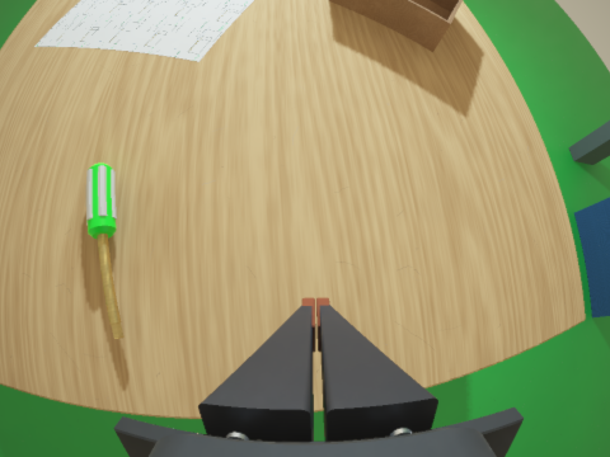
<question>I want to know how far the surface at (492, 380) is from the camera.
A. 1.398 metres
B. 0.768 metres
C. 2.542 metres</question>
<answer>B. 0.768 metres</answer>
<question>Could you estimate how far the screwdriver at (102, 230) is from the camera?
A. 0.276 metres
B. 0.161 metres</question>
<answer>B. 0.161 metres</answer>
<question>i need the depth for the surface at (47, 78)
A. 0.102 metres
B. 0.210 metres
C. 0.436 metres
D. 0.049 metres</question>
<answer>B. 0.210 metres</answer>
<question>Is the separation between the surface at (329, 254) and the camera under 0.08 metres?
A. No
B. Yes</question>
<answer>A. No</answer>
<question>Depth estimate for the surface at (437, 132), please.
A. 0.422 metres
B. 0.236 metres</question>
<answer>B. 0.236 metres</answer>
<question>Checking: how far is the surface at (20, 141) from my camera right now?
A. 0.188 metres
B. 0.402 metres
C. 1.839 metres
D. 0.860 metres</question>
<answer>A. 0.188 metres</answer>
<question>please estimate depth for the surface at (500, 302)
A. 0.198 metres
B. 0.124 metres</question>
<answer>A. 0.198 metres</answer>
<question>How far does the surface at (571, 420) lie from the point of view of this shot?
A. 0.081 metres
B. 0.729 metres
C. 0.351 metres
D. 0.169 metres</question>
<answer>B. 0.729 metres</answer>
